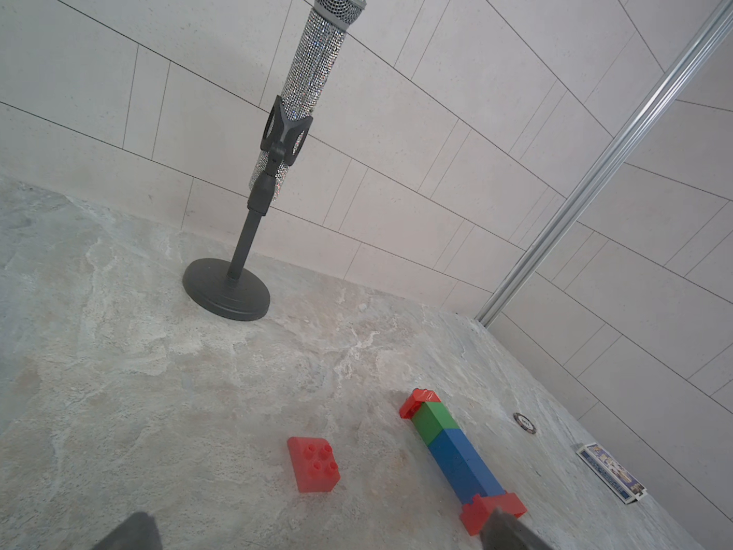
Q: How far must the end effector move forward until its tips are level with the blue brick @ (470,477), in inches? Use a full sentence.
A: Moving straight along its axis, the tool tip reaches the level of the blue brick @ (470,477) after 8 inches.
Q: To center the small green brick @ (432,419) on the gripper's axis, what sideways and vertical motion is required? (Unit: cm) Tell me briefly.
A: Move 13 centimeters to the right and 19 centimeters down.
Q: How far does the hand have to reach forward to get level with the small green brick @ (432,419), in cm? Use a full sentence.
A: To be level with the small green brick @ (432,419), the gripper must still advance 26 centimeters.
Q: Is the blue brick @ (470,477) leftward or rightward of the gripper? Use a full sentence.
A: In the photo, the blue brick @ (470,477) is found to the right of the gripper.
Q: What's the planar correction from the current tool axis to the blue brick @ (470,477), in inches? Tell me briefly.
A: You'd move 6 inches to the right and 8 inches down.
